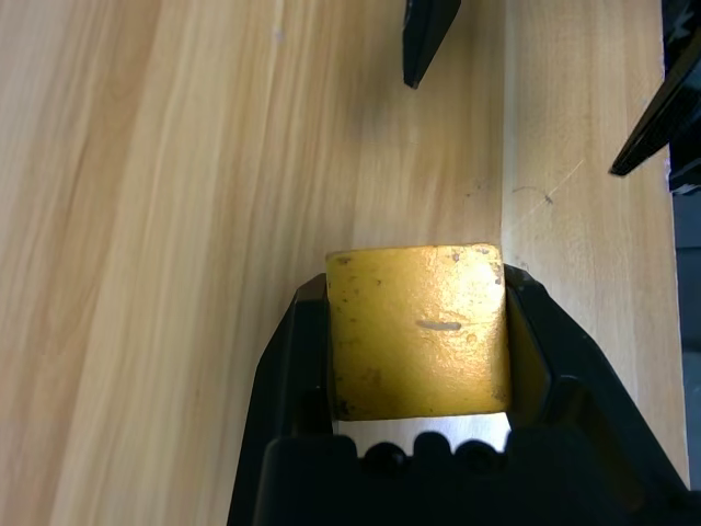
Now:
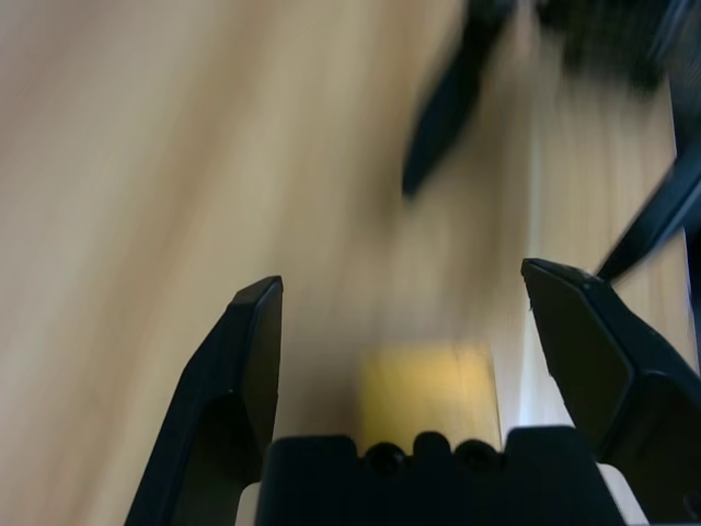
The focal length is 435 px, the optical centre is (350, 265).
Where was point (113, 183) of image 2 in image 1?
[23, 76]
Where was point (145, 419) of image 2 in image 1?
[115, 337]
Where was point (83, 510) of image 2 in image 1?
[69, 432]
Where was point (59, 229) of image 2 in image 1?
out of view
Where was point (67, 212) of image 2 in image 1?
out of view
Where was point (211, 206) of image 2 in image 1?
[150, 96]
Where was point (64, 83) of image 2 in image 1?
out of view
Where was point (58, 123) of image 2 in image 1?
out of view
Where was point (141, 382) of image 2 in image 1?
[105, 300]
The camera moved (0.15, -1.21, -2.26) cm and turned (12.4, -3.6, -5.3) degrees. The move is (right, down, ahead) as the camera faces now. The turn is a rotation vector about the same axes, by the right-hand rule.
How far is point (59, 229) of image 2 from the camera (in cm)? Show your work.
In image 1: out of view, so can't triangulate
Estimated depth: about 31.3 cm
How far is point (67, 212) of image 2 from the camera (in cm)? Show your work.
In image 1: out of view, so can't triangulate
Estimated depth: about 31.8 cm
